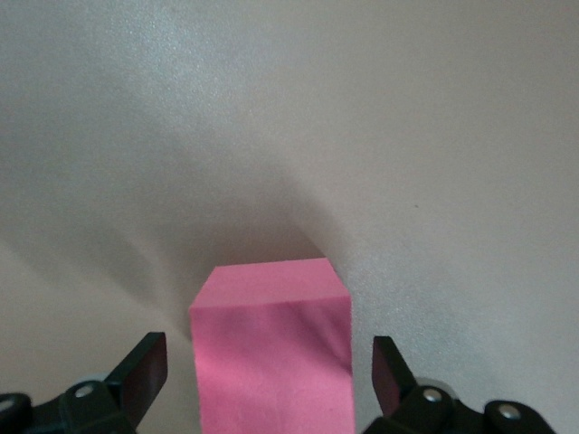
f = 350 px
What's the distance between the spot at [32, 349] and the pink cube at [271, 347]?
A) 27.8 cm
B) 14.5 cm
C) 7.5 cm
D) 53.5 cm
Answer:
B
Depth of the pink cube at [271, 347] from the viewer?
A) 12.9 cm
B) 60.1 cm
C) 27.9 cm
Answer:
A
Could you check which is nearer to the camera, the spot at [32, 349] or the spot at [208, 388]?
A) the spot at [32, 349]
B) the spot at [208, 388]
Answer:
B
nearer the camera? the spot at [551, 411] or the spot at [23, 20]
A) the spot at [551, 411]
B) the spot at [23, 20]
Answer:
B
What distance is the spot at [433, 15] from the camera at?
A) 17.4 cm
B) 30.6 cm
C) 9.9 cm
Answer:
A
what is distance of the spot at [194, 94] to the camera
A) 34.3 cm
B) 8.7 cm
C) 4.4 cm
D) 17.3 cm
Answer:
D
